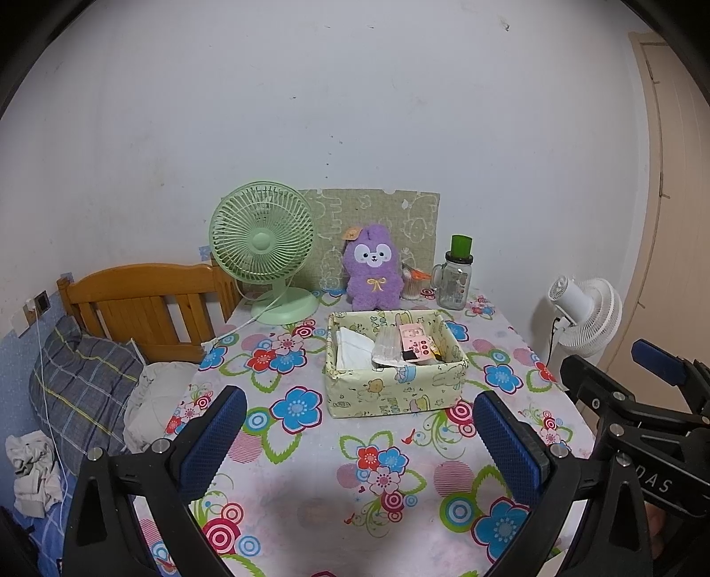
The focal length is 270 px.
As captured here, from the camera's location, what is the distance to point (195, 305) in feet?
2.468

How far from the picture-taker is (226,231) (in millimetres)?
468

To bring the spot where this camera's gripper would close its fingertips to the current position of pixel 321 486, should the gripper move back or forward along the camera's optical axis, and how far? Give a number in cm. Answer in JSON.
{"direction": "forward", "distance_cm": 15.9}

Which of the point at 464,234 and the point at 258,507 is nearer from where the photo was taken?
the point at 258,507

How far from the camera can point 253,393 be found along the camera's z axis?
1.413ft

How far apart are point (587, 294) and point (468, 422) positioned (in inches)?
27.60

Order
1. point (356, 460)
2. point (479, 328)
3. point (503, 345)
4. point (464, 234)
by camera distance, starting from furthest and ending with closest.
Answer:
point (464, 234)
point (479, 328)
point (503, 345)
point (356, 460)

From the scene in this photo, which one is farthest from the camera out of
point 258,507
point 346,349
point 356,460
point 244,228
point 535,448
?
point 244,228

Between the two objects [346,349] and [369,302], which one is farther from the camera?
[369,302]

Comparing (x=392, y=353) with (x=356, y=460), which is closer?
(x=356, y=460)

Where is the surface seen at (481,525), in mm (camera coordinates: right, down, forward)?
(148, 257, 225)

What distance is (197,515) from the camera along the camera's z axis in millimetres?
224

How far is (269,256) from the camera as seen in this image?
1.659 ft

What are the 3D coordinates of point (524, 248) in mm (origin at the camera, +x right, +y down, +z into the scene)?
(548, -204, 759)

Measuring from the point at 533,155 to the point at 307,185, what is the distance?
0.690 metres

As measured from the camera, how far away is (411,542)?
22.0 cm

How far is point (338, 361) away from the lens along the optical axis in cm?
37.6

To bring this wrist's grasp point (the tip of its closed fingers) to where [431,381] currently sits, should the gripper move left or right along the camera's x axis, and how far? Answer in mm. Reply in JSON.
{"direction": "right", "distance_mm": 101}

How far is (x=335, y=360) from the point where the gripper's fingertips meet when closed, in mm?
255

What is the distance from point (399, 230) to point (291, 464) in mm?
624

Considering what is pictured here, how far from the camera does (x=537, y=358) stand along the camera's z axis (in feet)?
1.643

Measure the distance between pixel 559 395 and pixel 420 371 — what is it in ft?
1.045

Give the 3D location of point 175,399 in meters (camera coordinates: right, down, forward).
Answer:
(-0.408, 0.199, 0.489)

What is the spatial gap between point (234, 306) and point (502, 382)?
2.361 ft

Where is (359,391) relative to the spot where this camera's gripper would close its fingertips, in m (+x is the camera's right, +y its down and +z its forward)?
(0.003, 0.071, 0.217)

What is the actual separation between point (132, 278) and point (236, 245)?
0.554 meters

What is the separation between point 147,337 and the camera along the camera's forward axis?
2.611 ft
